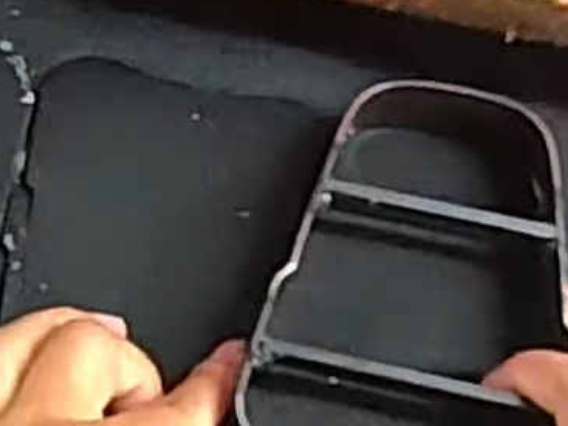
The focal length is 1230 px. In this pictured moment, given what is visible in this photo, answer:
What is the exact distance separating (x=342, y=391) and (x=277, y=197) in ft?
0.235

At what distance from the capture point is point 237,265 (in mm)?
420

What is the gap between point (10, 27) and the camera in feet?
1.443

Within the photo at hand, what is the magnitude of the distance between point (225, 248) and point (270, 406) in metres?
0.058

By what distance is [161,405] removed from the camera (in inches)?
14.46

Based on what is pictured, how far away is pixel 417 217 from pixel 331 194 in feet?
0.093

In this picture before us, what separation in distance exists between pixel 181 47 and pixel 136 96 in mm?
25

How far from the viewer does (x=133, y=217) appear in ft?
1.379

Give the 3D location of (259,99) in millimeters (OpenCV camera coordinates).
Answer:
(-9, -40, 438)

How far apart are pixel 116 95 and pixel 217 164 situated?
1.73 inches

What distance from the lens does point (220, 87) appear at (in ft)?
1.441

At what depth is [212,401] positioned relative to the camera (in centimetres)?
37.1

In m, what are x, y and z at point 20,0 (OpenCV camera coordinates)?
(-0.095, -0.077, 0.443)

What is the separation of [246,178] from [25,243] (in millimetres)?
80

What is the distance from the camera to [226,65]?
44.2cm

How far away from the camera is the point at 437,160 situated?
43.5cm

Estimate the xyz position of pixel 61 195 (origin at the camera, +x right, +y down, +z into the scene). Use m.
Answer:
(-0.076, -0.006, 0.418)

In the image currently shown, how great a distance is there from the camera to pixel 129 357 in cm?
37.6
